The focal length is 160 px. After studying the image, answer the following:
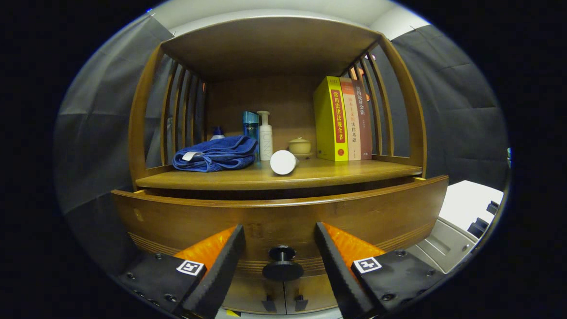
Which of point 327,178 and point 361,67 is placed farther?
point 361,67

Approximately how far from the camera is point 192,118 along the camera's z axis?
0.450 metres

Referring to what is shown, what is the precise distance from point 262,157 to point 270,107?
0.723 feet

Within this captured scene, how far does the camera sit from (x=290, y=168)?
0.803 ft

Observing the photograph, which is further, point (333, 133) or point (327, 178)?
point (333, 133)

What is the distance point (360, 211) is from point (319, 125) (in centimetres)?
41.1

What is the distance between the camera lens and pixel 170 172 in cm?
30.6

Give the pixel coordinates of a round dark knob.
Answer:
[282,265]

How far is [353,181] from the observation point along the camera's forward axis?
0.713ft

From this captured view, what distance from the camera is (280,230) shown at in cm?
14.9

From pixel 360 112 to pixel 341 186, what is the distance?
298mm

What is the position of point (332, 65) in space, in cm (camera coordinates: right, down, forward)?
(17.7, -39.0, 45.5)

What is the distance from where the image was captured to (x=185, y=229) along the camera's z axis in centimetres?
14.5

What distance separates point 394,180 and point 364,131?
22.2 centimetres

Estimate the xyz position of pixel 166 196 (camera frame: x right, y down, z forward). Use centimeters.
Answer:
(-20.8, 7.3, 21.7)

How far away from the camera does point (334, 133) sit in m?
0.401

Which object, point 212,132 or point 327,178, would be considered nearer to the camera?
point 327,178

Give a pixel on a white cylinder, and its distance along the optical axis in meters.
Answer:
(283,162), 0.246 meters

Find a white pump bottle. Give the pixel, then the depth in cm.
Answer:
(266,137), 52.0 cm

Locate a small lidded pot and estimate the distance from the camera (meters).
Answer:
(300, 145), 0.486 meters

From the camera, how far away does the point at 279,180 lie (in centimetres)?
21.6

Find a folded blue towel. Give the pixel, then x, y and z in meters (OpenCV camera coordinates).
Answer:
[215, 154], at (-0.141, -0.012, 0.309)
